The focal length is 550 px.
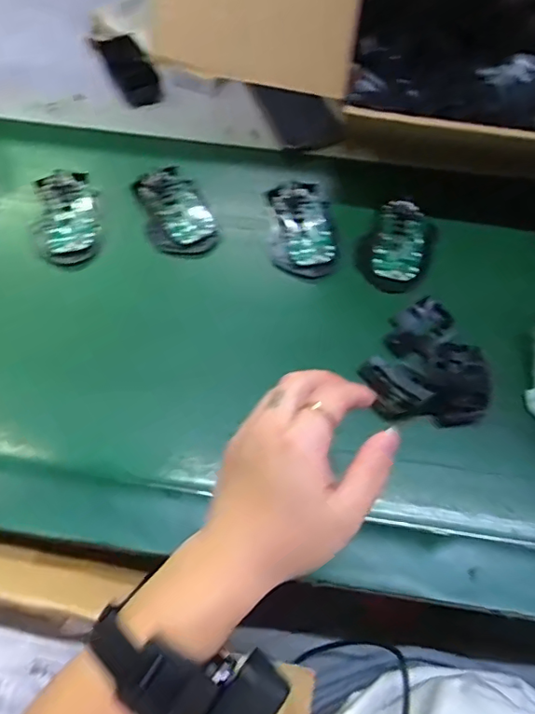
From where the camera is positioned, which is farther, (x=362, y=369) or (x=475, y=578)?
(x=362, y=369)

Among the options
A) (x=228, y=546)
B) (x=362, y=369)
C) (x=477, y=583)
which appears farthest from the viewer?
(x=362, y=369)

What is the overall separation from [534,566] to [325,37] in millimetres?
475

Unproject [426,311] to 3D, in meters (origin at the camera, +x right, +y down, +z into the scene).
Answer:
(0.151, -0.043, 0.527)

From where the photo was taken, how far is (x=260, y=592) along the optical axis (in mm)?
294

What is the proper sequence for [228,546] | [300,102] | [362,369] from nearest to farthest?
[228,546]
[362,369]
[300,102]

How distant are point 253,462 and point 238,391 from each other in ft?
0.929

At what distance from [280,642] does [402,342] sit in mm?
325

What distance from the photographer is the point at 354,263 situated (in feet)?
1.830

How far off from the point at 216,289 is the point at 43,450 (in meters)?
0.311

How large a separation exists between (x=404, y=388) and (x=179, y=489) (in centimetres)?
21.6

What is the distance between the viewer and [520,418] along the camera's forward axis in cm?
47.7

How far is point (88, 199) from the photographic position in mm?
580

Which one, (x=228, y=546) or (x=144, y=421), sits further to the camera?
(x=144, y=421)

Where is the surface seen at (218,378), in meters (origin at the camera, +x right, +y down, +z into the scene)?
(-0.053, 0.024, 0.598)

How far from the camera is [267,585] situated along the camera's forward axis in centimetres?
29.4

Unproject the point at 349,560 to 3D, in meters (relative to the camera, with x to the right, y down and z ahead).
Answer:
(0.065, 0.161, 0.438)

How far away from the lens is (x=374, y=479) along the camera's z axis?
31.4 cm

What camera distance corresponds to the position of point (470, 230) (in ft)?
1.998

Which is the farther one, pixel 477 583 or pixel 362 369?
pixel 362 369

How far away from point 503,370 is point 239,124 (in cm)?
49.1

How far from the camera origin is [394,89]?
560mm

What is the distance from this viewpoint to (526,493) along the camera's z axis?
463 mm
